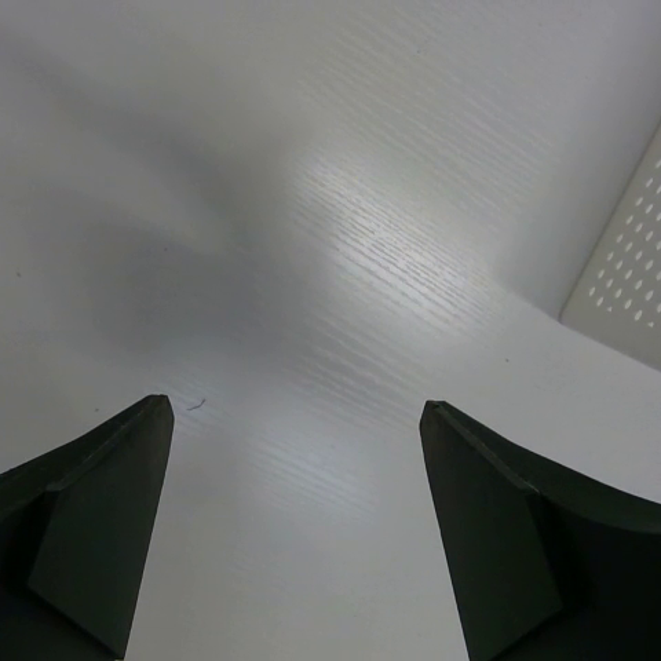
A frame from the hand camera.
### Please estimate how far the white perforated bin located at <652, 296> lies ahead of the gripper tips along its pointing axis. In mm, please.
75 millimeters from the fingertips.

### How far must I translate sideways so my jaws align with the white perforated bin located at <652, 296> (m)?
Best guess: 0.15 meters right.

